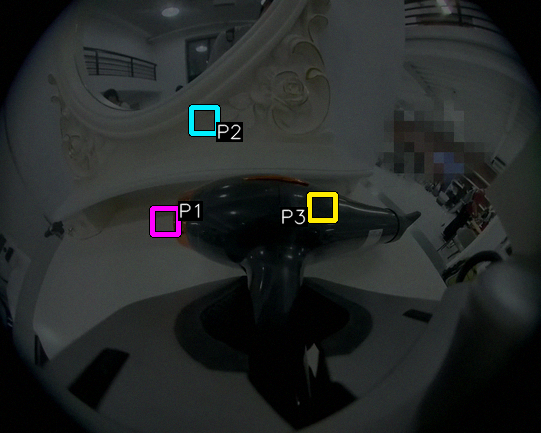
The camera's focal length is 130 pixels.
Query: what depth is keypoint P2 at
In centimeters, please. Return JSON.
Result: {"value_cm": 17.9}
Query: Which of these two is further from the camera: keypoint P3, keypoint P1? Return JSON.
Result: {"value": "keypoint P1"}
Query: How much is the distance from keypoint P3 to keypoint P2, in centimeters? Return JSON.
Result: {"value_cm": 24.2}
